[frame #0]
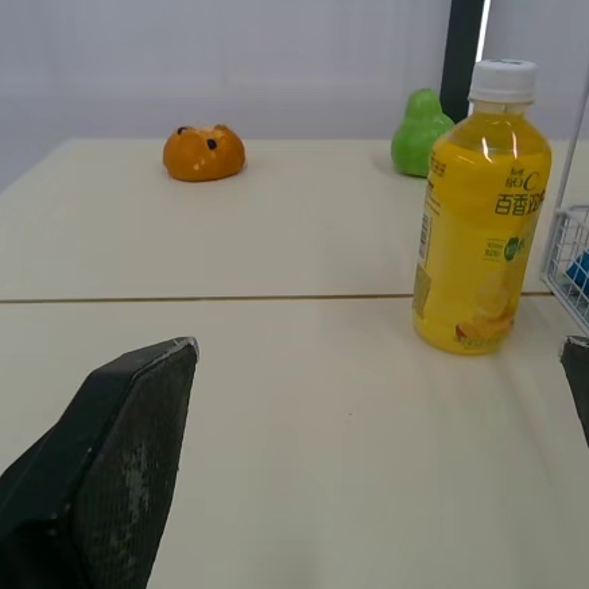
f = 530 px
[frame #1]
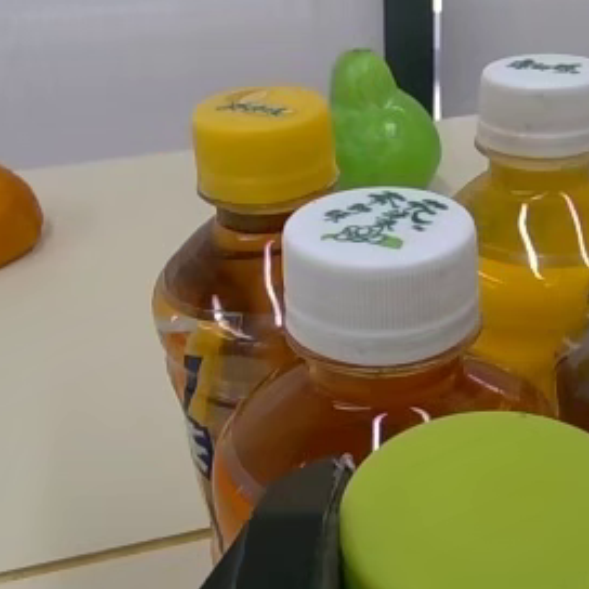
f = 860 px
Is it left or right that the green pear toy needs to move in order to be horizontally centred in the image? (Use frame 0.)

Left

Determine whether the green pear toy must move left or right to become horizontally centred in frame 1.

Left

